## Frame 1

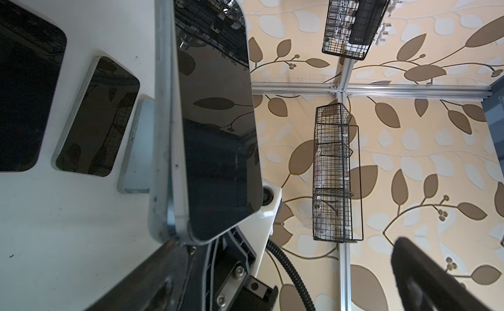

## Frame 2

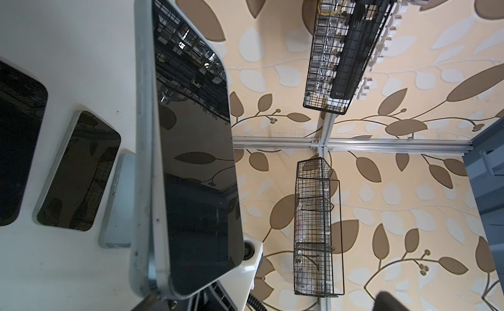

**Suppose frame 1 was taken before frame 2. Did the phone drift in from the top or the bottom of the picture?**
the top

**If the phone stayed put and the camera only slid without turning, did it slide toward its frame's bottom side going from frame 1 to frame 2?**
no

